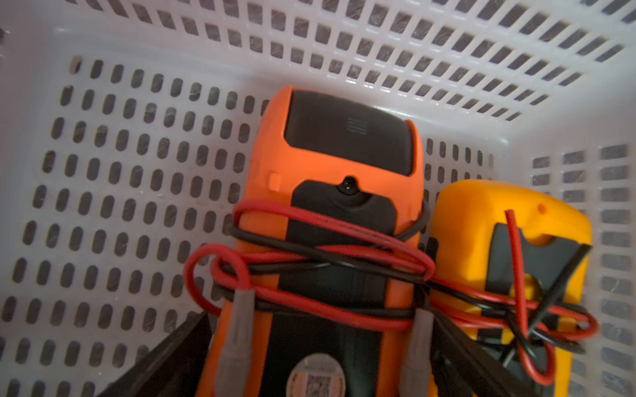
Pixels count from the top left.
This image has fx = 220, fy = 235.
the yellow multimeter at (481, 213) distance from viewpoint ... 0.098 meters.
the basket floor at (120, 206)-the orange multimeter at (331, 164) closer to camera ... The orange multimeter.
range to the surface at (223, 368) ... 0.062 meters.
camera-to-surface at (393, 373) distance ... 0.080 meters.
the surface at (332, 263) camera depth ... 0.077 meters.
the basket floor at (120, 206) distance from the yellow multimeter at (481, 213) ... 0.183 meters.
